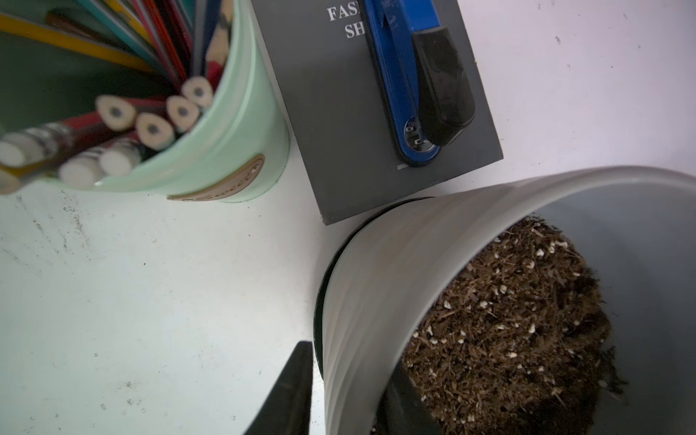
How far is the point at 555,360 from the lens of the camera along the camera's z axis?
6.17 inches

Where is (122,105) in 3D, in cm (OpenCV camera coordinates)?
(-5.4, -2.5, 5.9)

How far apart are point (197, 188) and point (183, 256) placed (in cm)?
13.1

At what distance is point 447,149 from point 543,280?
0.373ft

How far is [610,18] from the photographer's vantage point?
273mm

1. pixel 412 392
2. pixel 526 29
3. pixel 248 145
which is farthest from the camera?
pixel 526 29

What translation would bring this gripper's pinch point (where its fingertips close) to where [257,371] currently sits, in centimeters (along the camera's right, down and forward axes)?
(-8.1, 8.9, 13.6)

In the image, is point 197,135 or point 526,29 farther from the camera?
point 526,29

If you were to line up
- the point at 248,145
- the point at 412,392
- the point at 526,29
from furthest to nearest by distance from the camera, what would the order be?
the point at 526,29 > the point at 248,145 > the point at 412,392

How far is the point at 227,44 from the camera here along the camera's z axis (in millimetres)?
78

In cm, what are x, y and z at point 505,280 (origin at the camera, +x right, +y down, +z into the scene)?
(10.2, 3.9, 15.4)

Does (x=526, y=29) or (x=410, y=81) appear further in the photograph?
(x=526, y=29)

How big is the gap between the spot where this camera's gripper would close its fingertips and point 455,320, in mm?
92

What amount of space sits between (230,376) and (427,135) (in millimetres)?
260

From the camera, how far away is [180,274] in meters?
0.22

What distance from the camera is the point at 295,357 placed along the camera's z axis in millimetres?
83

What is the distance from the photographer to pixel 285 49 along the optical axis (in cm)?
19.1

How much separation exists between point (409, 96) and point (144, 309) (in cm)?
28.4

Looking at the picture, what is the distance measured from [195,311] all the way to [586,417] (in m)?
0.30

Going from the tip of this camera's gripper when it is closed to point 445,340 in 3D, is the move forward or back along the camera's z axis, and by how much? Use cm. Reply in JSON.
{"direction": "forward", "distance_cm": 5.7}

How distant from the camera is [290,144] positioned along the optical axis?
0.761 feet

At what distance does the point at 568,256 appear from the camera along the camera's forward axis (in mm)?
154

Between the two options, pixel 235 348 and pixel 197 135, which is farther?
pixel 235 348

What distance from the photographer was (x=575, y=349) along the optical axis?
157mm

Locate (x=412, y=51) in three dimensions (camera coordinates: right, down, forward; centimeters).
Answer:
(4.6, -10.3, 16.4)

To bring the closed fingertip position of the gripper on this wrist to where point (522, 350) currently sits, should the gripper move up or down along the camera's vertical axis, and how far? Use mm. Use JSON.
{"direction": "down", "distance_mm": 30}

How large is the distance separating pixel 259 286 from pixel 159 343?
3.94 inches
